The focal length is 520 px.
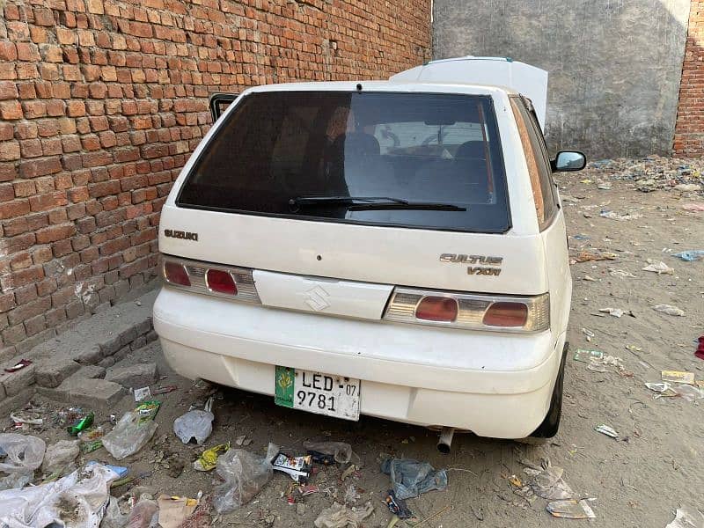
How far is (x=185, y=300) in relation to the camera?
238 centimetres

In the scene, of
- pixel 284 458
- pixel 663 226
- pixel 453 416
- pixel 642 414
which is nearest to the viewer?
pixel 453 416

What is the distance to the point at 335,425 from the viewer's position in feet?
8.96

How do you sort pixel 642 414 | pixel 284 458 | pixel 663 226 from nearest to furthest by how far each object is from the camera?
pixel 284 458, pixel 642 414, pixel 663 226

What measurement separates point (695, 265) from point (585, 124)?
299 inches

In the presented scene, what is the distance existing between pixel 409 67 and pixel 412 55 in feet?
1.09

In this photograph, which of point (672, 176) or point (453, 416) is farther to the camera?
point (672, 176)

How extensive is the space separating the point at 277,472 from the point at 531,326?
4.36 feet

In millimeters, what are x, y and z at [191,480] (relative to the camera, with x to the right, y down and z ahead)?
(-722, 975, 2350)

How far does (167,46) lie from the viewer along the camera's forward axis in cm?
409

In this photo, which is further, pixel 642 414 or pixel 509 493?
pixel 642 414

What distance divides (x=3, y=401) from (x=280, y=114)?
6.94 feet

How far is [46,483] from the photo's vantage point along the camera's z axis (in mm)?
2270

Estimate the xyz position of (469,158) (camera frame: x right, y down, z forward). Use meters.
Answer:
(0.48, -0.43, 2.13)

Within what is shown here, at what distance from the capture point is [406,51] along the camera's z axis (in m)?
10.8

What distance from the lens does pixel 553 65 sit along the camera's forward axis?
12.0 m

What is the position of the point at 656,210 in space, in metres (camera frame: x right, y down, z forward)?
(4.63, -0.81, 7.96)

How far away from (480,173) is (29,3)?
2.76 m

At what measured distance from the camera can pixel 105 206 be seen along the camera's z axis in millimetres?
3605

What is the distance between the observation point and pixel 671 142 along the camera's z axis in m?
11.7

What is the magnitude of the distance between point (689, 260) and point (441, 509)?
482cm

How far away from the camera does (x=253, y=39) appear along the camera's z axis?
5.36 m

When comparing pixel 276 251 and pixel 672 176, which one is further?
pixel 672 176
